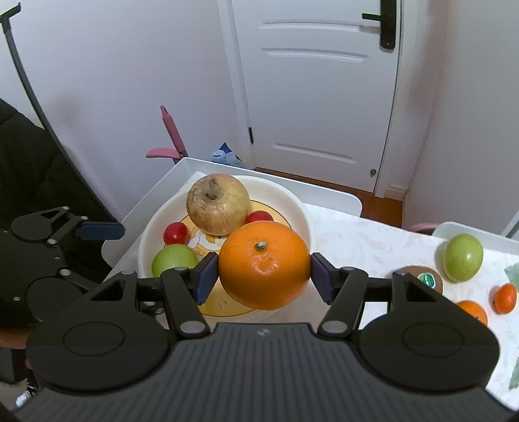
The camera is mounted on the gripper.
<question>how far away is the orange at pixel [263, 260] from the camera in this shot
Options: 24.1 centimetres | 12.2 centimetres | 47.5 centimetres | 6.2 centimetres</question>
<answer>12.2 centimetres</answer>
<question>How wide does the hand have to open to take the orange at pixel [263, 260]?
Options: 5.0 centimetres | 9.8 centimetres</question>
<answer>5.0 centimetres</answer>
